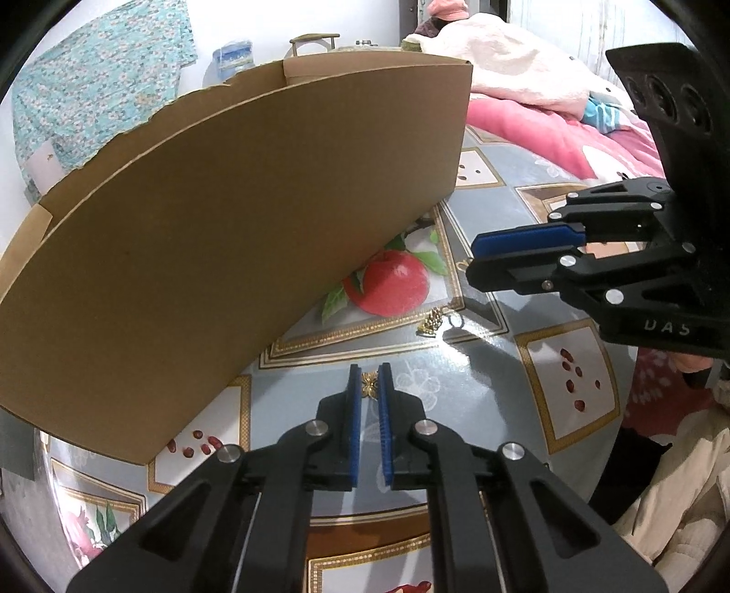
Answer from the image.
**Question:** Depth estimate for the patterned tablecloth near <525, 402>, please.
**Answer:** 4.5 in.

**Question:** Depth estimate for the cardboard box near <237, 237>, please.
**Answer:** 3.3 in.

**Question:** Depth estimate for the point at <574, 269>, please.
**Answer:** 3.2 in.

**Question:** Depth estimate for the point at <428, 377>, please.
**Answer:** 5.0 in.

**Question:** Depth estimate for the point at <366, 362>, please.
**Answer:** 5.2 in.

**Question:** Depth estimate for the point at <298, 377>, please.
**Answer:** 5.1 in.

